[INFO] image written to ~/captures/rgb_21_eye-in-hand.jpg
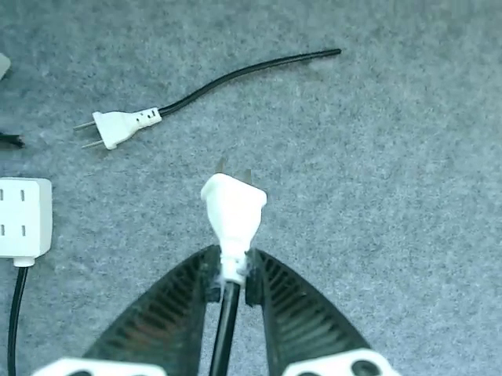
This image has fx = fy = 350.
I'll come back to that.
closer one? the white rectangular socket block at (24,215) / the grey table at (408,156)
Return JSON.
{"estimate": "white rectangular socket block"}
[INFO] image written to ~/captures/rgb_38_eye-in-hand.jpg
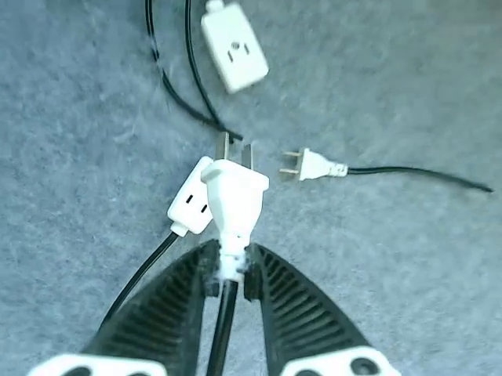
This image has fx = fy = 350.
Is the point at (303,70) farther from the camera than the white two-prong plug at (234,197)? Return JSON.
{"estimate": true}
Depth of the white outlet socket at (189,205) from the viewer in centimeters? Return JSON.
{"estimate_cm": 23.6}
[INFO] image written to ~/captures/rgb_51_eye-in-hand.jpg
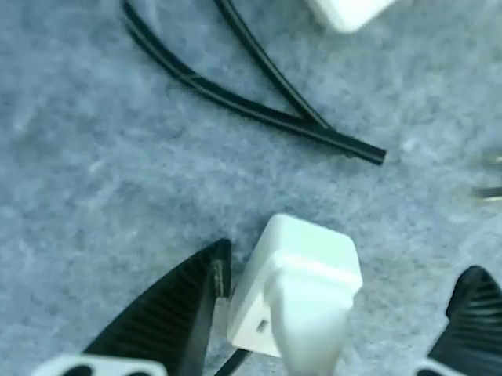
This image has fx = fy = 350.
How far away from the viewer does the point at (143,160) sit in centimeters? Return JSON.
{"estimate_cm": 10.1}
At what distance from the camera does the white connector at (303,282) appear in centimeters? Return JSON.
{"estimate_cm": 9.4}
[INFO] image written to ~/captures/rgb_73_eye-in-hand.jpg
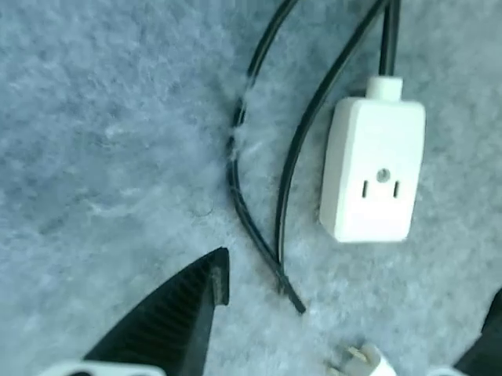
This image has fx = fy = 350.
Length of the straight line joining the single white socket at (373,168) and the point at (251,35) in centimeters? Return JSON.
{"estimate_cm": 6.0}
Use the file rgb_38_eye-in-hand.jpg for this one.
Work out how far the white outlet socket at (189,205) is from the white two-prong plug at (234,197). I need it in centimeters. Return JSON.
{"estimate_cm": 11.4}
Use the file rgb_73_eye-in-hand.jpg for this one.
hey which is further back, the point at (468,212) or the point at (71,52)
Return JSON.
{"estimate": "point at (468,212)"}
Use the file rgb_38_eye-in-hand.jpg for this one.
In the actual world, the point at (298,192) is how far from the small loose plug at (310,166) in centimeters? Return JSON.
{"estimate_cm": 2.4}
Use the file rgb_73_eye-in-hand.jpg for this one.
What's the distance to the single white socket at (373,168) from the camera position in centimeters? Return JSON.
{"estimate_cm": 11.6}
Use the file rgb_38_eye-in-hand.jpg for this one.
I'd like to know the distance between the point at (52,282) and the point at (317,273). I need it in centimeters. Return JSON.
{"estimate_cm": 19.2}
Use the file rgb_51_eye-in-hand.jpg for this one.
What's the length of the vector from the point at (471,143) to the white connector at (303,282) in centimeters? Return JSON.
{"estimate_cm": 6.0}
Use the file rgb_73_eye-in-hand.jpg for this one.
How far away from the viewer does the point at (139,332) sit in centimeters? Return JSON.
{"estimate_cm": 8.4}
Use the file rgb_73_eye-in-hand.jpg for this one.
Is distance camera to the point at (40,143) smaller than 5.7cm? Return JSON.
{"estimate": false}
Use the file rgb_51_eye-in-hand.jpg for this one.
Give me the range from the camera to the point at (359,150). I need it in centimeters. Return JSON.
{"estimate_cm": 9.0}
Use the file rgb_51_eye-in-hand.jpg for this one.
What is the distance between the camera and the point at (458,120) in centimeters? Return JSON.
{"estimate_cm": 9.5}
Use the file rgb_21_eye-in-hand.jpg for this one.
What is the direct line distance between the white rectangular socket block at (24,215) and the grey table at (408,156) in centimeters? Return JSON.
{"estimate_cm": 25.4}
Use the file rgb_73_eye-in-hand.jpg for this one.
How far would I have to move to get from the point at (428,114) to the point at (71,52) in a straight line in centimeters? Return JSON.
{"estimate_cm": 12.6}
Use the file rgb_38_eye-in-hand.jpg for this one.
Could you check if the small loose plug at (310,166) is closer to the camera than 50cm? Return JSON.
{"estimate": true}
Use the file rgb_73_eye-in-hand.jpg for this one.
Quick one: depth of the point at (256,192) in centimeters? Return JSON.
{"estimate_cm": 13.3}
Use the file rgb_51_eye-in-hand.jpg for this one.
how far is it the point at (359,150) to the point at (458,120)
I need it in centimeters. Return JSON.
{"estimate_cm": 3.0}
